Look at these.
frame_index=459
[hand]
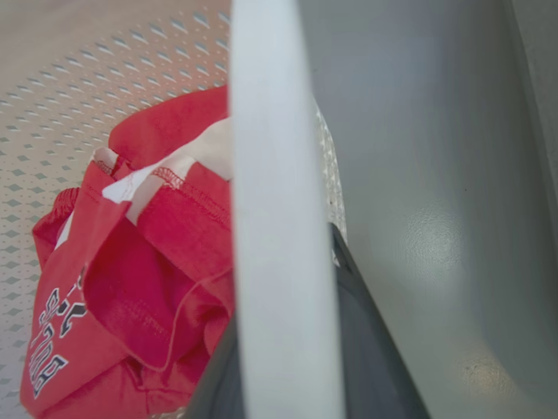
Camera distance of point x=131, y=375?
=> 13.1 centimetres
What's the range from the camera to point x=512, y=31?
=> 15.5 centimetres
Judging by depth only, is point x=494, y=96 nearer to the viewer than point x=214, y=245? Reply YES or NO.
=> NO
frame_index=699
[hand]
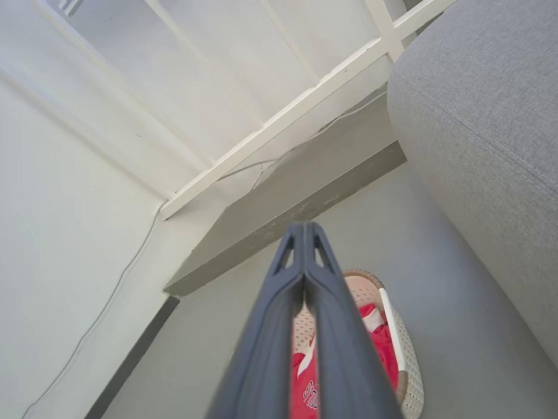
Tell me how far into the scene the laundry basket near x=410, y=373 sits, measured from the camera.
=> 32.0 centimetres
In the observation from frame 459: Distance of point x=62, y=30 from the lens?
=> 13.1 centimetres
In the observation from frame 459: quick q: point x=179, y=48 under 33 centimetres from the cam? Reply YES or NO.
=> YES
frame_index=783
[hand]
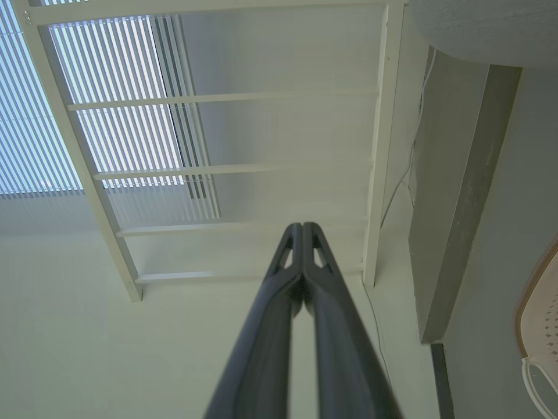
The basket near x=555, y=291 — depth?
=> 37.4 centimetres
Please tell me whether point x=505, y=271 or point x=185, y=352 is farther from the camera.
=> Point x=185, y=352
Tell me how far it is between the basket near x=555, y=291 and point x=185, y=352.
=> 101.6 centimetres
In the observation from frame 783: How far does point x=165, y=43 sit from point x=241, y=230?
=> 63.4 centimetres
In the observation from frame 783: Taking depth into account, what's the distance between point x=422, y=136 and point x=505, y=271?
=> 45.7 centimetres
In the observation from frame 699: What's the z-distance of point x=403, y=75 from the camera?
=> 36.9 centimetres
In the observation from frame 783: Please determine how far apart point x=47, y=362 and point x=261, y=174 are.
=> 101.3 centimetres
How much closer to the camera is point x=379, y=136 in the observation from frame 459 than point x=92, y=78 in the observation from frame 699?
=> 64.8 centimetres
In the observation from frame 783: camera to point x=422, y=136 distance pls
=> 87.5 centimetres
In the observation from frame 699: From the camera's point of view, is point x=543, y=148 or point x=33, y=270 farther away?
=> Point x=33, y=270
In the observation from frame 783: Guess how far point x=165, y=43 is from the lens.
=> 75.8 centimetres
